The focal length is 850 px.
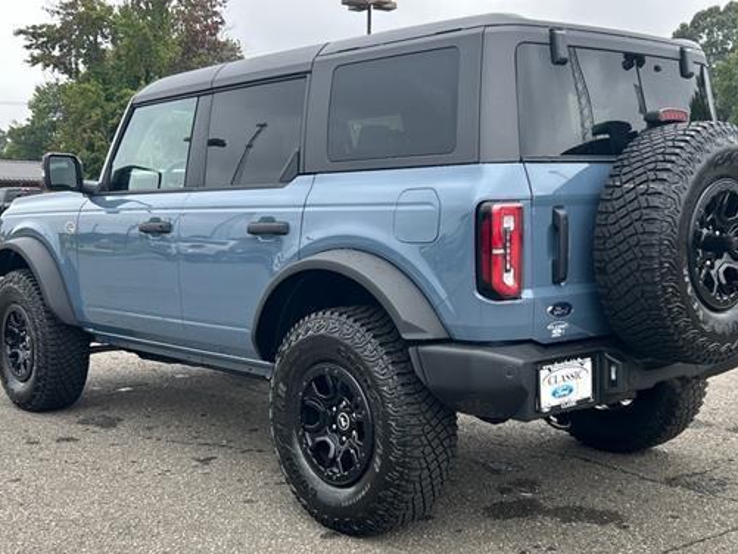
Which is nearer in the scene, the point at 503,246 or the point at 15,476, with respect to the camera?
the point at 503,246

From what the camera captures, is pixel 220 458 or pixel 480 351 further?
pixel 220 458

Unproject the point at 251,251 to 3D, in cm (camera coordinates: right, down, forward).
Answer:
(-54, -12, 393)

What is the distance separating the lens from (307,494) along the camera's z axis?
11.6ft

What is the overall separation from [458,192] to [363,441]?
1056 mm

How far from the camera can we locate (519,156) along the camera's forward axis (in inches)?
122

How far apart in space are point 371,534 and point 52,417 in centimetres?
291

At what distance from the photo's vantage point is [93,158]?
95.1ft

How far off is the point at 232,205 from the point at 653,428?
7.71ft

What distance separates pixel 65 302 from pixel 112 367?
202 cm

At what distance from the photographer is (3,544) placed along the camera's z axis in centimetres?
338

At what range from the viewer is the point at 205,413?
219 inches

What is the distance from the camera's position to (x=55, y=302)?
208 inches

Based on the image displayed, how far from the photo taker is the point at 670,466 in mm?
4277

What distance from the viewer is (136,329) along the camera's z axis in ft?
15.8

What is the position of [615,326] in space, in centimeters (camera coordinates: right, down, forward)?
(92, 18, 319)

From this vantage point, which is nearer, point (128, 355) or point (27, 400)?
point (27, 400)

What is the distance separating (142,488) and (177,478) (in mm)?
203

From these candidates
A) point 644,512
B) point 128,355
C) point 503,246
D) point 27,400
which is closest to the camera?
point 503,246

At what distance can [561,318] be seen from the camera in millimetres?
3147

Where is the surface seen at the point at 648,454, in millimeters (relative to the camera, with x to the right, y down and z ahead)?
(1480, 939, 4477)

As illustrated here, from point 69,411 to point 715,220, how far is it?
4.21 meters

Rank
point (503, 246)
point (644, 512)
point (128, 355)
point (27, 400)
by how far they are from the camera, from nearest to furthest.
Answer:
1. point (503, 246)
2. point (644, 512)
3. point (27, 400)
4. point (128, 355)
